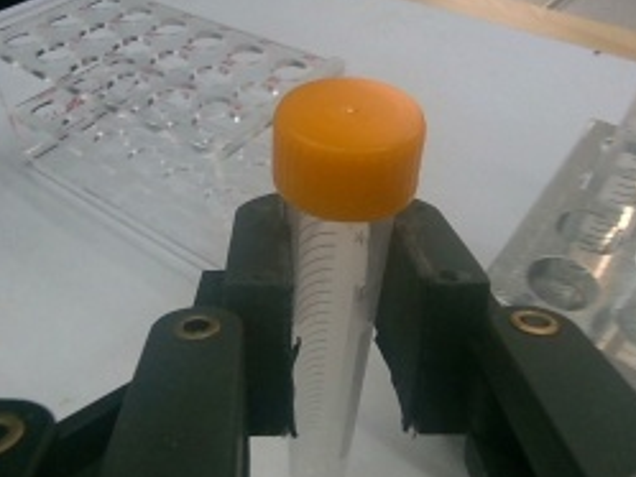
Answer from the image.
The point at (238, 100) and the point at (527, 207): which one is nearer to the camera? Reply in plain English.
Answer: I'd say the point at (238, 100).
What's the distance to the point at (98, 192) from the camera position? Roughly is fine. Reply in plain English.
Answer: Its depth is about 0.28 m.
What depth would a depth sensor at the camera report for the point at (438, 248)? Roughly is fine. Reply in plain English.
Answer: Approximately 0.08 m.
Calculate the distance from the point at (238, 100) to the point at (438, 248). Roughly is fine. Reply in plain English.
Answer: Around 0.15 m.
